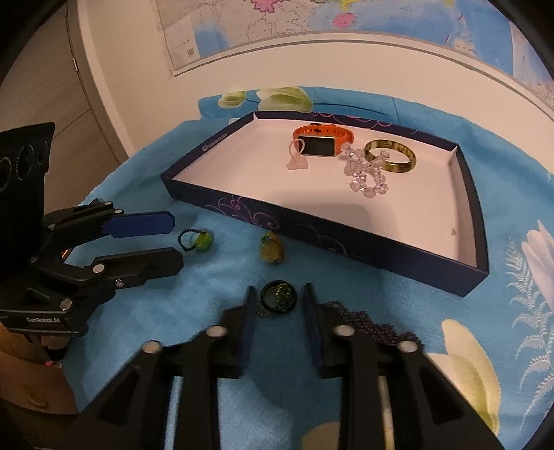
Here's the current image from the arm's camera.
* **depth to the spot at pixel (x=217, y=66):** 36.0 cm
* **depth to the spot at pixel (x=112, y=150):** 88.1 cm
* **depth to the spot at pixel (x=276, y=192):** 19.4 cm
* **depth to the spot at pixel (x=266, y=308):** 12.4 cm
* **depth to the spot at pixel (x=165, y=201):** 22.4 cm
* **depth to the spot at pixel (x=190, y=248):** 16.2 cm
